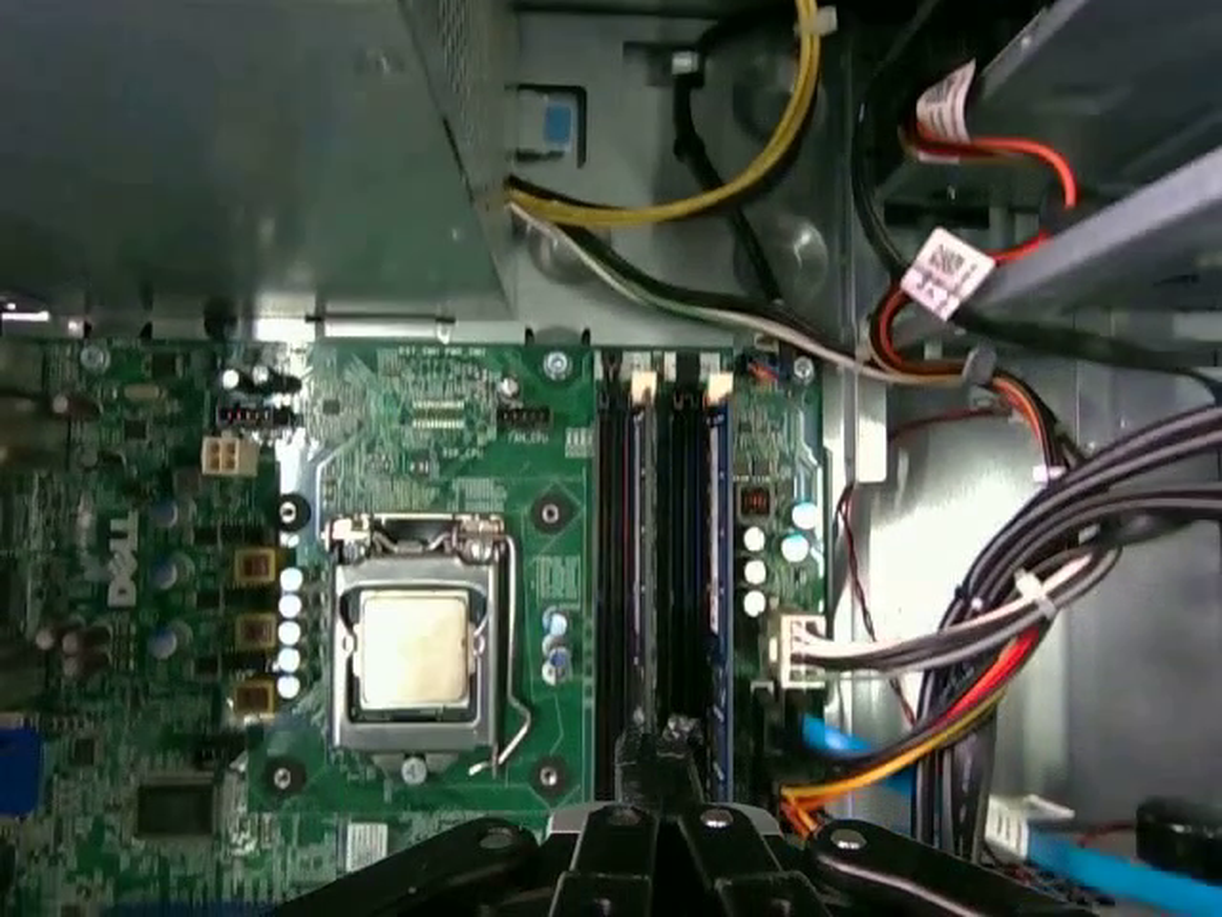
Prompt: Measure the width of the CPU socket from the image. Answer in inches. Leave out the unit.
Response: 1.8

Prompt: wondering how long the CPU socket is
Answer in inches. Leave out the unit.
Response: 2.6

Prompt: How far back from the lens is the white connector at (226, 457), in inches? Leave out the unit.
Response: 8.1

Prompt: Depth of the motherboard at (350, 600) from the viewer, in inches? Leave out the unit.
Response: 8.3

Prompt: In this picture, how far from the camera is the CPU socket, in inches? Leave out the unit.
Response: 8.3

